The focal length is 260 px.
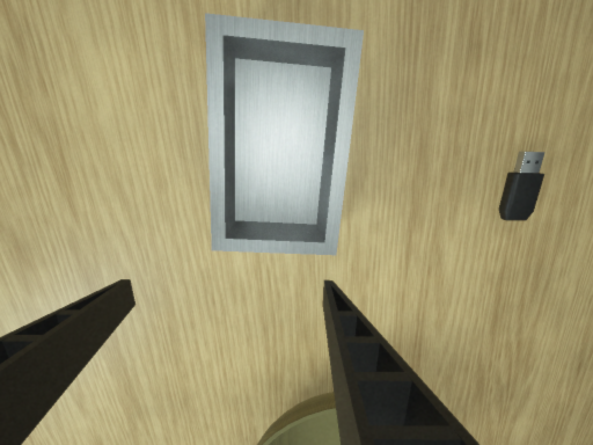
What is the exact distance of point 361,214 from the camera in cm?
15.9

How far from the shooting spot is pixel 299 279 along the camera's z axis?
6.67 inches

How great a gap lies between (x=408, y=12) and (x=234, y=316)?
19.7 centimetres

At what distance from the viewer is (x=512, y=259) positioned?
0.575ft

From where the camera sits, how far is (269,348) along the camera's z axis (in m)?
0.18

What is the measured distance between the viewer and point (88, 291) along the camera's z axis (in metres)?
0.16

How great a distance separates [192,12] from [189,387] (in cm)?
22.9

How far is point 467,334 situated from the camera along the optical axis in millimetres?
192

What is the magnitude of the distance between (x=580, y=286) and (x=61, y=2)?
1.137ft

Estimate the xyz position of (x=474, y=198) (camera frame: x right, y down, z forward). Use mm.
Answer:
(109, -15, 161)

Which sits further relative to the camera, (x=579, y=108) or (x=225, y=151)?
(x=579, y=108)

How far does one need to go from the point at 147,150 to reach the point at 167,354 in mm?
135

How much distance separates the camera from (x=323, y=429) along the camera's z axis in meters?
0.20

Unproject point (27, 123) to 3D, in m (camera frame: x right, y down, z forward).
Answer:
(-0.136, -0.050, 0.133)

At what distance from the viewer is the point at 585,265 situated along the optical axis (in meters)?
0.18

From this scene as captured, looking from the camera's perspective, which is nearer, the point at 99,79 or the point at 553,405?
the point at 99,79

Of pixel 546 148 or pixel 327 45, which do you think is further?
pixel 546 148
